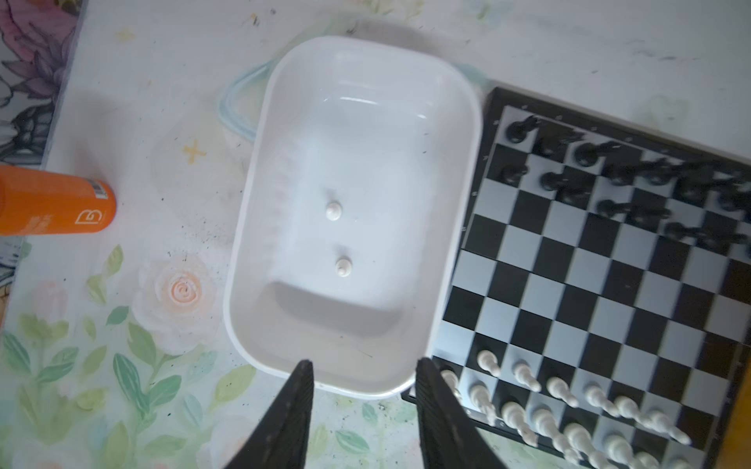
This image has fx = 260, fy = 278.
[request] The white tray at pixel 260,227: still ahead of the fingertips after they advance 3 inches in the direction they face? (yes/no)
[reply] Yes
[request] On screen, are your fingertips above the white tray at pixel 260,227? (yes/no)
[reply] No.
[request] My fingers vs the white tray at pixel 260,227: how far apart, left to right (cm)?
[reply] From here, 8.9 centimeters left.
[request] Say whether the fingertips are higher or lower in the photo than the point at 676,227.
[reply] In the photo, the fingertips appear lower than the point at 676,227.
